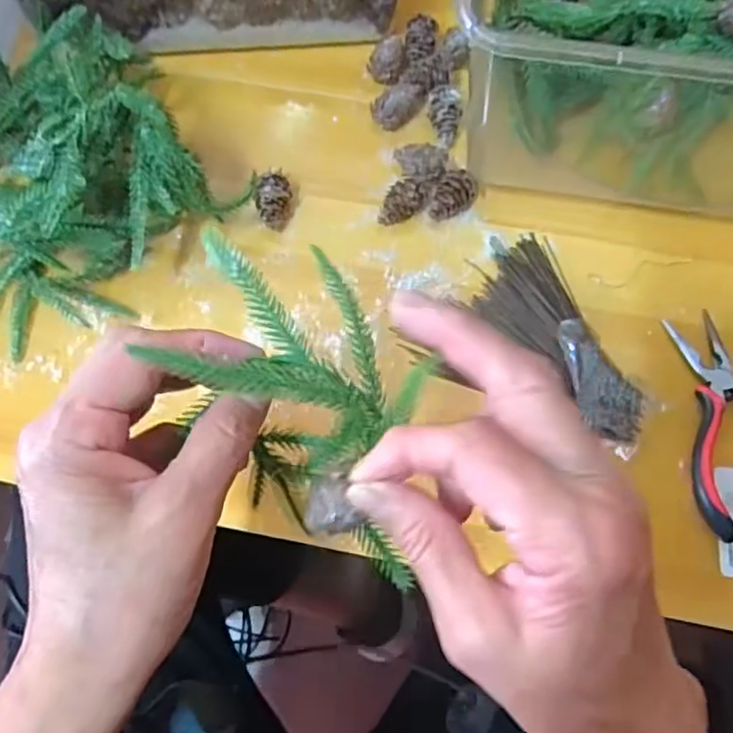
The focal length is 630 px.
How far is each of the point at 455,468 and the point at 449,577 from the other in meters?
0.034

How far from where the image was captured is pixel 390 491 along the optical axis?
0.200 meters

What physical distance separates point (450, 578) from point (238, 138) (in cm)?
35.1

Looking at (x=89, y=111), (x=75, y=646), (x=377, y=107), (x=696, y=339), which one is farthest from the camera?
(x=377, y=107)

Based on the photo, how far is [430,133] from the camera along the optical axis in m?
0.428

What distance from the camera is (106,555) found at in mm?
192

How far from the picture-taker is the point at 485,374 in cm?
18.6

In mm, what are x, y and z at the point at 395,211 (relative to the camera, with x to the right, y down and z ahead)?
(18, -98, 399)

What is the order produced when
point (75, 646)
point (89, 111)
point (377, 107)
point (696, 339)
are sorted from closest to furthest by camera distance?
1. point (75, 646)
2. point (89, 111)
3. point (696, 339)
4. point (377, 107)

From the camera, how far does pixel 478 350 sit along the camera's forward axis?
0.187 m

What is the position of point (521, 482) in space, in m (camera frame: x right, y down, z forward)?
(0.043, 0.032, 0.177)

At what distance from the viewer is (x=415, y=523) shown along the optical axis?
0.645 ft

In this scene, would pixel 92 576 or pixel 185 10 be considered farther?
pixel 185 10

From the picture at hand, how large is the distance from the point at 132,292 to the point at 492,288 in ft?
0.734

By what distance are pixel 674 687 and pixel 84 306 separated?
360mm

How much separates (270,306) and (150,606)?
0.350 feet

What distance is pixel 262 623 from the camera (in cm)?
79.6

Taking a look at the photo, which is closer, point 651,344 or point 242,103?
point 651,344

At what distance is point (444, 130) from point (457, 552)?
1.018ft

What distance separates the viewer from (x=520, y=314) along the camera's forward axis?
382 millimetres

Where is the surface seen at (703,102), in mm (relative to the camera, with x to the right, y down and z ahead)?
(210, -165, 395)

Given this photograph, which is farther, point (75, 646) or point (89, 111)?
point (89, 111)

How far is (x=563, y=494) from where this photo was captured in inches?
6.85
